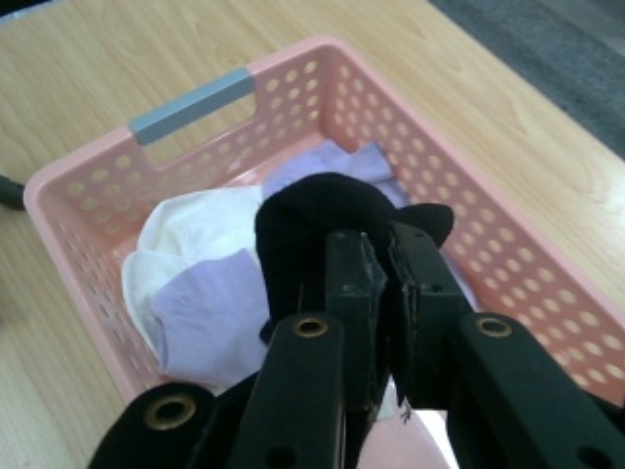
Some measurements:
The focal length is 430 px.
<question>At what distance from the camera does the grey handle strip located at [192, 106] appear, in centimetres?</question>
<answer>Around 26.1 cm</answer>
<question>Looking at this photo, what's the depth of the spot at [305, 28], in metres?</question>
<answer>Around 0.401 m</answer>
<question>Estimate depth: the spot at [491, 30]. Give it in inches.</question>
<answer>Around 50.1 in</answer>
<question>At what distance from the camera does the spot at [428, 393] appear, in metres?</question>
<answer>Around 0.077 m</answer>
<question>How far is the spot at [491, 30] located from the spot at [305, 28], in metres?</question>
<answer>Around 1.123 m</answer>
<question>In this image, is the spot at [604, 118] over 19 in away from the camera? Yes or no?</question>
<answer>Yes</answer>
